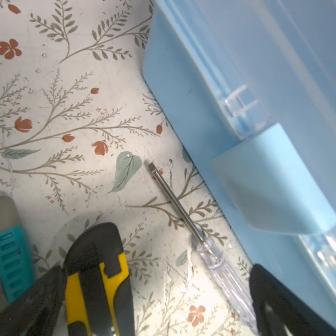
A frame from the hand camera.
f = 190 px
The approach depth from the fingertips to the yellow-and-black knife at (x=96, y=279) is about 0.5 in.
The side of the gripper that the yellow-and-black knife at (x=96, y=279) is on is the left.
